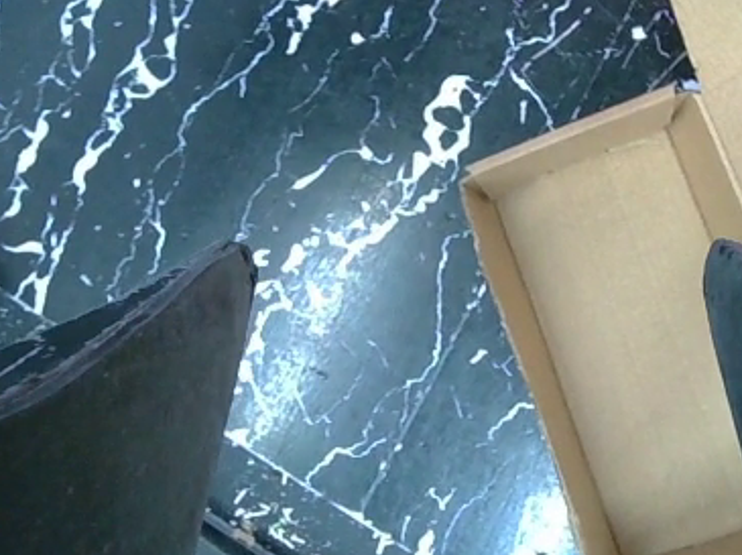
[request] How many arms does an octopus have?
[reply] An octopus has eight arms.
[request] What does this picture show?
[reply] It shows a gripper's view of an empty cardboard box on a dark, white-veined surface.
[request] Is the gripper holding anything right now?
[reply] No, the gripper's fingers are apart with nothing held between them.
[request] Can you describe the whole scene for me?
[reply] An open, empty cardboard box sits on a dark surface with white, marble-like veins. Two dark gripper fingers reach in from the left and right sides of the view. Bright light reflects off the shiny surface in a few places.
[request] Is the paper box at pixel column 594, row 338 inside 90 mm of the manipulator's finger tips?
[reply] No
